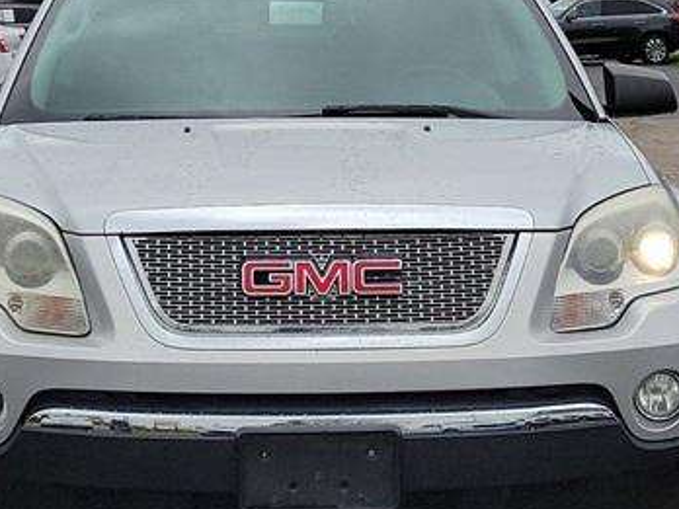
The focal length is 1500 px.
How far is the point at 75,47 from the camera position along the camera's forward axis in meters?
4.59

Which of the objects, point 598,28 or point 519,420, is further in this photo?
point 598,28

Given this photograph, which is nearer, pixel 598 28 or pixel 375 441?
pixel 375 441

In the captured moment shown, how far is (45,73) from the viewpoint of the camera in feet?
14.8

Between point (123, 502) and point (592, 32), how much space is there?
110 ft

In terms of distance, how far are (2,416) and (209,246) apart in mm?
584

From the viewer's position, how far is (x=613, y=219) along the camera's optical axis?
3523 mm

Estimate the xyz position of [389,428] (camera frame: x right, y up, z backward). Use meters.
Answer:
(0.11, -0.37, -3.18)

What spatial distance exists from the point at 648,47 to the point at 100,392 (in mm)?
34063

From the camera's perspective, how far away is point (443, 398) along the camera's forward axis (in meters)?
3.26

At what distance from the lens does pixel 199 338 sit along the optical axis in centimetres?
326

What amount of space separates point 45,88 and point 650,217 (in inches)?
73.3

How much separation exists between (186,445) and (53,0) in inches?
82.4

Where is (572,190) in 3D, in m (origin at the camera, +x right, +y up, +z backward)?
(0.55, 0.15, -3.54)

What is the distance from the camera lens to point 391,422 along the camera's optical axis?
10.5 ft

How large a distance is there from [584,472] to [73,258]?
4.02 ft

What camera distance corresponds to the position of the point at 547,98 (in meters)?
4.44

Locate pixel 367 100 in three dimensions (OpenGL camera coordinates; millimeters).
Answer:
(82, 450, -4378)

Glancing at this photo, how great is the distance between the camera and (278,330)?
130 inches

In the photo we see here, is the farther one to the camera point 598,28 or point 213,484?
point 598,28

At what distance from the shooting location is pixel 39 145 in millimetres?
3896
